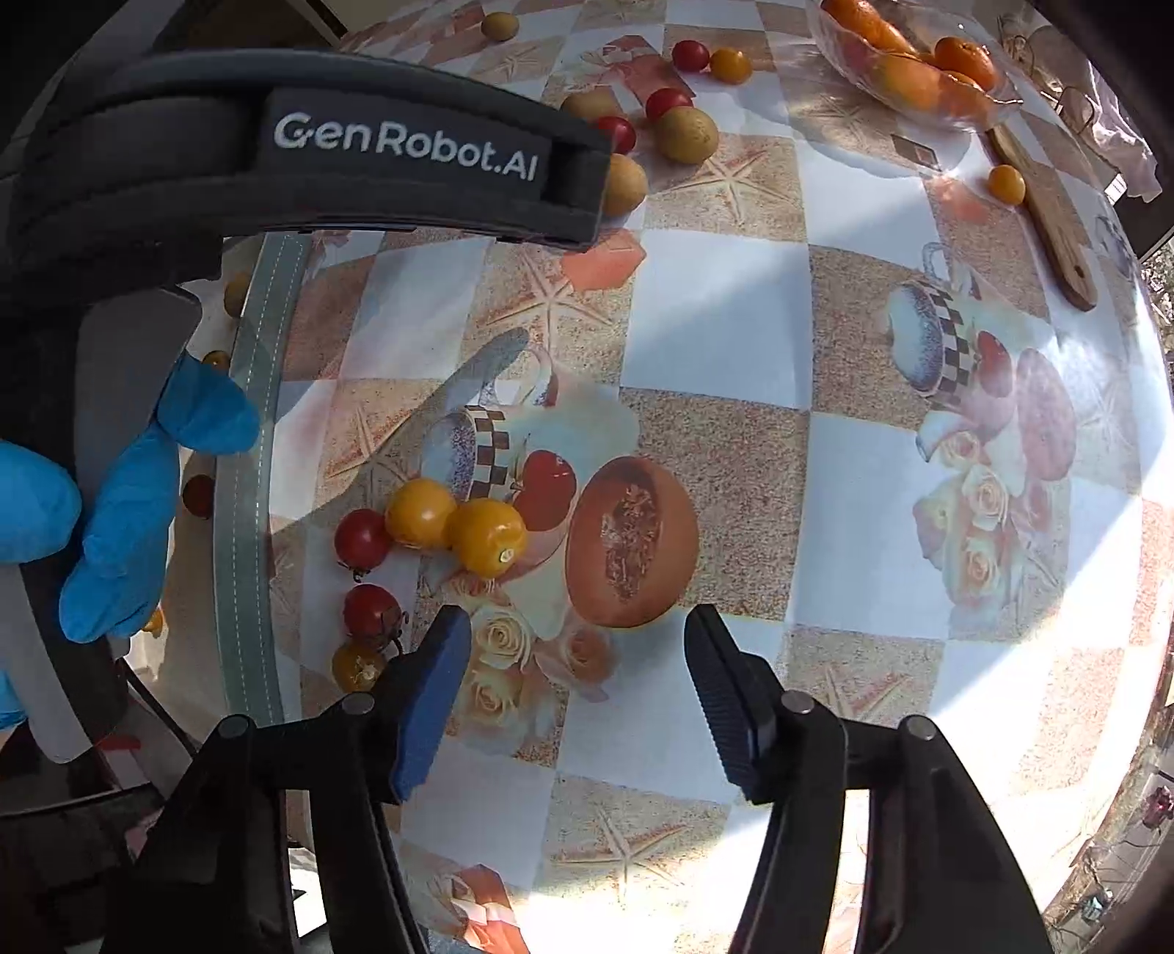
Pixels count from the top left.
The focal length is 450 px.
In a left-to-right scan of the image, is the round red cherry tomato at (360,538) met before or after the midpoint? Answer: before
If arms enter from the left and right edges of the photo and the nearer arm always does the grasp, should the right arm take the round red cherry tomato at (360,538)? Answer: no
